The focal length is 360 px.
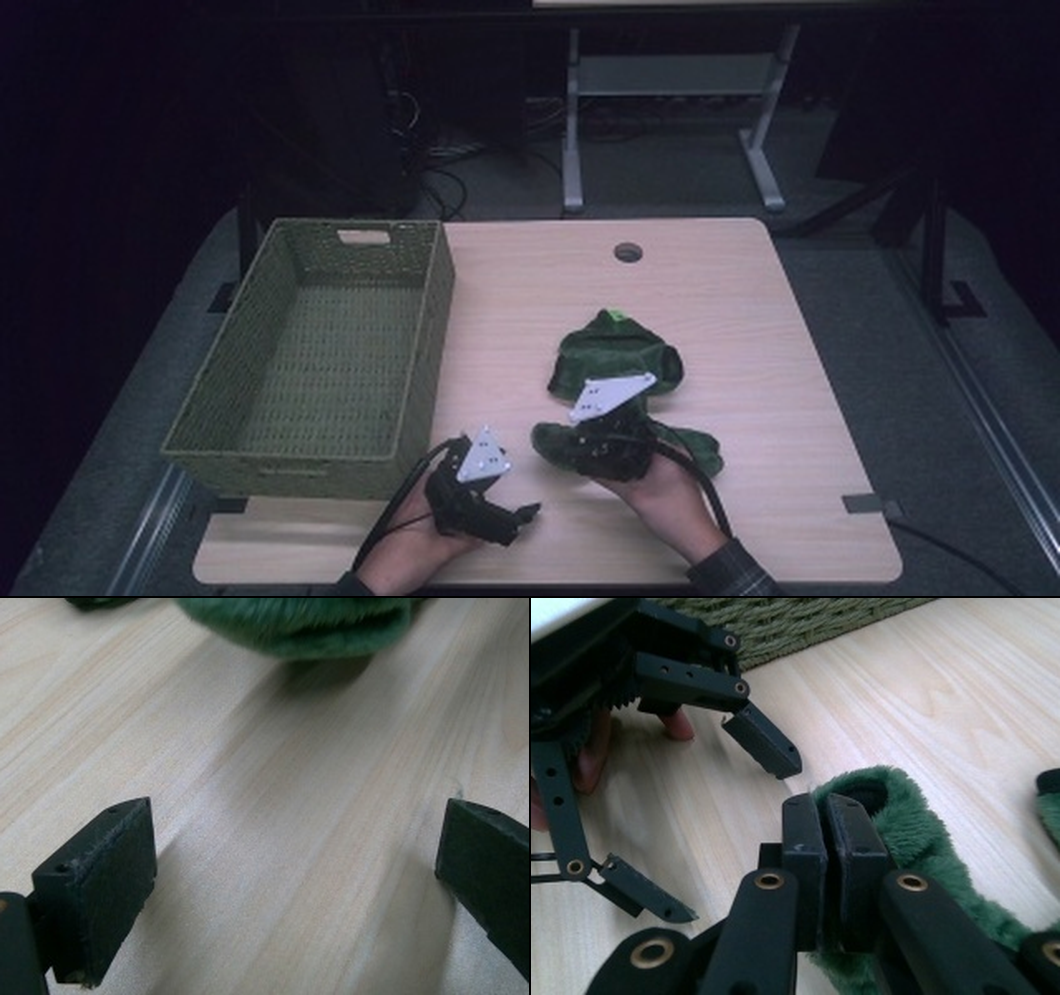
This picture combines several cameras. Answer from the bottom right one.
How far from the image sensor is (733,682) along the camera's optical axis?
0.529ft

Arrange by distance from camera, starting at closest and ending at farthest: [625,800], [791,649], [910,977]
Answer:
[910,977] < [625,800] < [791,649]

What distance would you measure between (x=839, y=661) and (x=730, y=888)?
16.2 centimetres

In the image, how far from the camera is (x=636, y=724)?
0.736 ft

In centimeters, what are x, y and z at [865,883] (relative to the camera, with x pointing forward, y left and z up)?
(7.6, -1.5, -1.8)

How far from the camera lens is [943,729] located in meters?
0.200

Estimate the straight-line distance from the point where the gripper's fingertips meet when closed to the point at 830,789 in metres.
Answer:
0.017

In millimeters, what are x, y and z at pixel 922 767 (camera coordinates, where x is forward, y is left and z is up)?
(188, -65, 15)

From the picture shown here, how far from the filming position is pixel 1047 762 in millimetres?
184

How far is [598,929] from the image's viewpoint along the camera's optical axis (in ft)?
0.515

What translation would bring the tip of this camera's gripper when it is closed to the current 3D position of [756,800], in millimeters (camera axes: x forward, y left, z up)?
(74, 25, 6)

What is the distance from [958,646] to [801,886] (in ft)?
0.729

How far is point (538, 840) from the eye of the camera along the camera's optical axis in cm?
18.4

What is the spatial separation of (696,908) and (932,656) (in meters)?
0.206

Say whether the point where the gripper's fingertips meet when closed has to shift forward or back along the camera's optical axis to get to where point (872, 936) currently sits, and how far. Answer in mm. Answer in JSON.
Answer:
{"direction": "back", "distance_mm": 34}

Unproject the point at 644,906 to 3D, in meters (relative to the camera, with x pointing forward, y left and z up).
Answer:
(0.131, 0.056, -0.041)

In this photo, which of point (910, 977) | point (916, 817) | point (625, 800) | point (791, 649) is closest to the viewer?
point (910, 977)

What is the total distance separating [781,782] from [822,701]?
0.063 meters

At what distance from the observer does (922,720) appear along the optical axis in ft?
0.672

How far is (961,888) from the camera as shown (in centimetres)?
11.0

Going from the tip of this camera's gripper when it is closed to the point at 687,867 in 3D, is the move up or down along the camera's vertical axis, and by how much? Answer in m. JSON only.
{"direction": "down", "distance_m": 0.025}

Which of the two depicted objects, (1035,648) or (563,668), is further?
(1035,648)

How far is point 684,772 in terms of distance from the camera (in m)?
0.200

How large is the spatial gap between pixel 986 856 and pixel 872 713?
9.9 centimetres

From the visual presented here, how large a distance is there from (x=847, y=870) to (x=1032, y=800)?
14.1 cm

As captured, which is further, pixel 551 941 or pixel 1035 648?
pixel 1035 648
